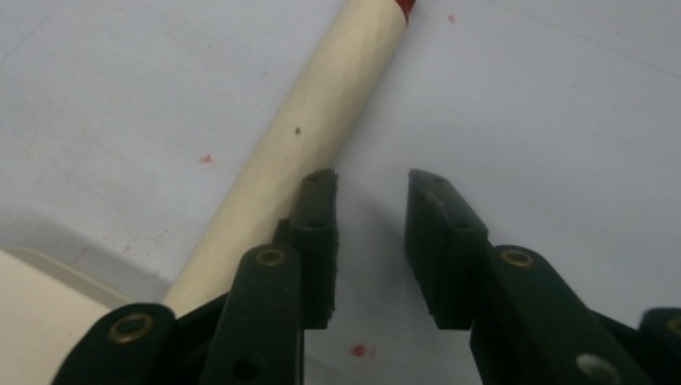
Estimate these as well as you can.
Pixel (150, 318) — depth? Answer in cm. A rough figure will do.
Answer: 6 cm
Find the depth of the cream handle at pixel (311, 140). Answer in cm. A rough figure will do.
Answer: 10 cm
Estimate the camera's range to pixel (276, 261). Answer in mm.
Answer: 70 mm
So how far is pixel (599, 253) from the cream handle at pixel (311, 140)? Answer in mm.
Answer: 100 mm
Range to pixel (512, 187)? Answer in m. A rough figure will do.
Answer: 0.12 m
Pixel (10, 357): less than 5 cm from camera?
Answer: No
